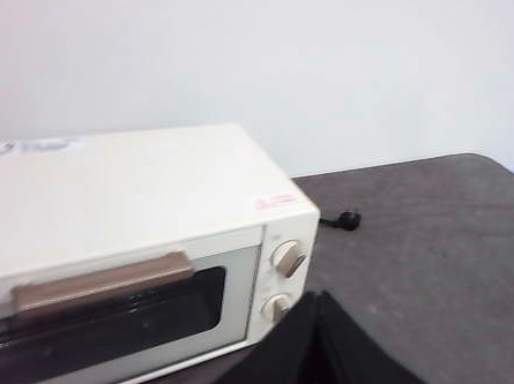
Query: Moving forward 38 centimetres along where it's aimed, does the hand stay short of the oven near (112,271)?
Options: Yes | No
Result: No
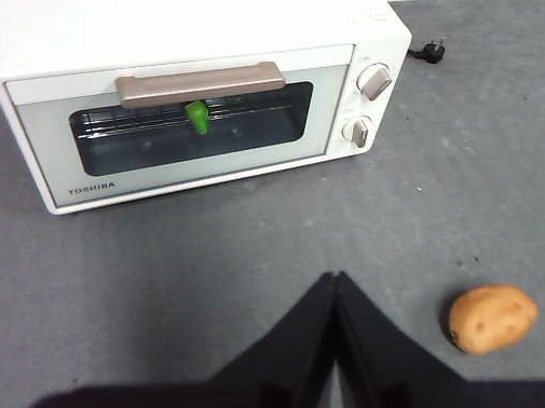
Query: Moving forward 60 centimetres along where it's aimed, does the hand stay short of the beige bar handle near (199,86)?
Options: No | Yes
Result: No
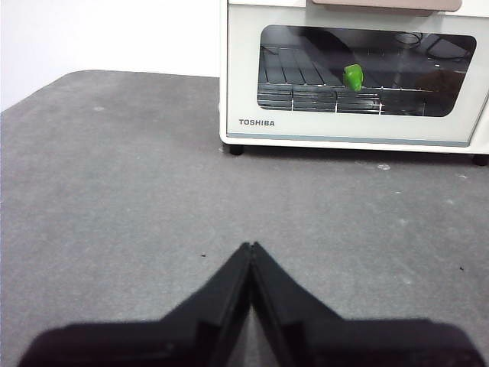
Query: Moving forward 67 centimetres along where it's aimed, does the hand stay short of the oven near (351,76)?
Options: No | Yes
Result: No
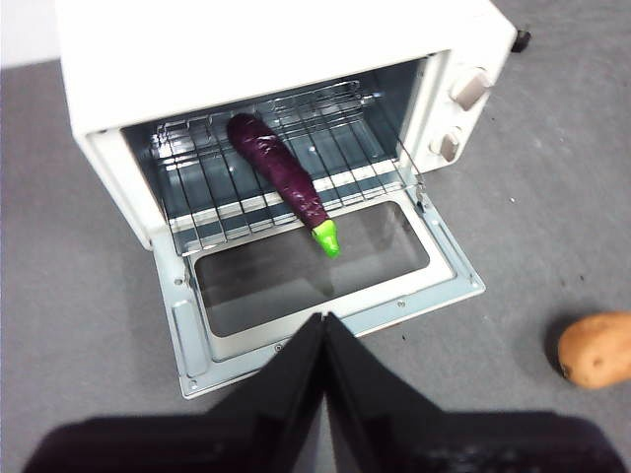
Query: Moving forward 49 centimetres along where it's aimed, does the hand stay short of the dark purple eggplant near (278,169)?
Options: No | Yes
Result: No
